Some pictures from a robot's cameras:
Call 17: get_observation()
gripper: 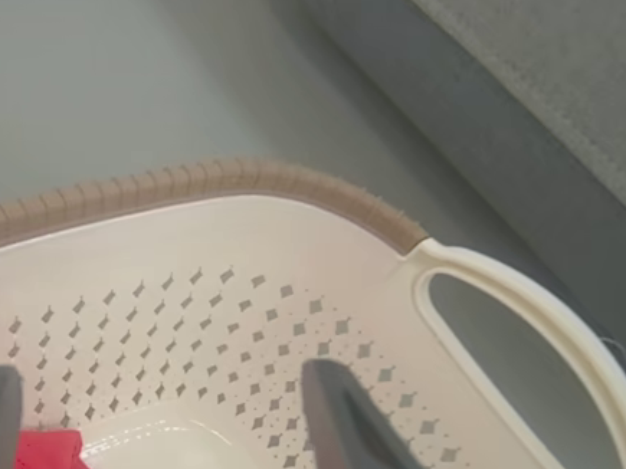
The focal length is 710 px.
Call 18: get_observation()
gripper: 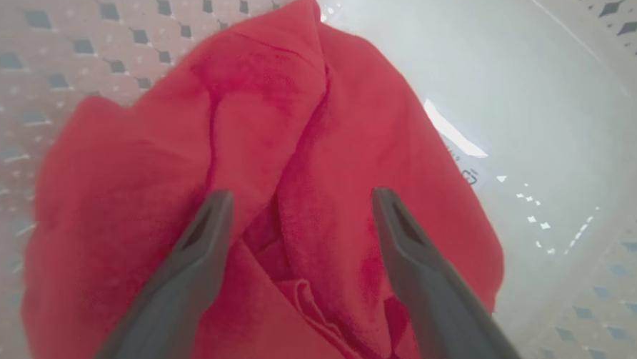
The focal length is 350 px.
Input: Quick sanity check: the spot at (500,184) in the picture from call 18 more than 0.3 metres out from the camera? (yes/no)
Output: no
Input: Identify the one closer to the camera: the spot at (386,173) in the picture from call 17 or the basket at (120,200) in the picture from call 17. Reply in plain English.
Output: The basket at (120,200) in the picture from call 17 is closer.
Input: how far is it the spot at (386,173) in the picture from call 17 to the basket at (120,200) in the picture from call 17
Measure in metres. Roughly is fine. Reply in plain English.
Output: The distance is about 0.33 metres.
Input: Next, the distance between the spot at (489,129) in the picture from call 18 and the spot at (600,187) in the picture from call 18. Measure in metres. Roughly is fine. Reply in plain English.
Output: About 0.06 metres, straight-line.
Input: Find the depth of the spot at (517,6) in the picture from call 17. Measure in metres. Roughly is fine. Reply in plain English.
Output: Roughly 0.39 metres from the viewpoint.
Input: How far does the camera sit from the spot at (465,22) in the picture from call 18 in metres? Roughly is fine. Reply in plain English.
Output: The spot at (465,22) in the picture from call 18 sits about 0.18 metres away.
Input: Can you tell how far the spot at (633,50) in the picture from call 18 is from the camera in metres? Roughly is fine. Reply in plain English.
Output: I'd say 0.14 metres.
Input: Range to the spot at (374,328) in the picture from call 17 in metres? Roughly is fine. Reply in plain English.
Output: 0.26 metres from the camera.
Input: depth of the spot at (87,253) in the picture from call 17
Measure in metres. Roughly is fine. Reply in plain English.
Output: The spot at (87,253) in the picture from call 17 sits about 0.25 metres away.
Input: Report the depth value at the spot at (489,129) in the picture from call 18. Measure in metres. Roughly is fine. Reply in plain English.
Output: About 0.19 metres from the camera.
